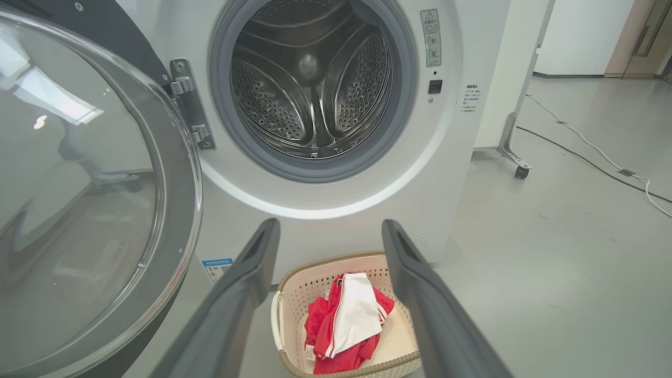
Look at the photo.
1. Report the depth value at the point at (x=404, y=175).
49.6 cm
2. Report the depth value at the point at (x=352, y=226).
53.4 cm
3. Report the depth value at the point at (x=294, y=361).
41.7 cm
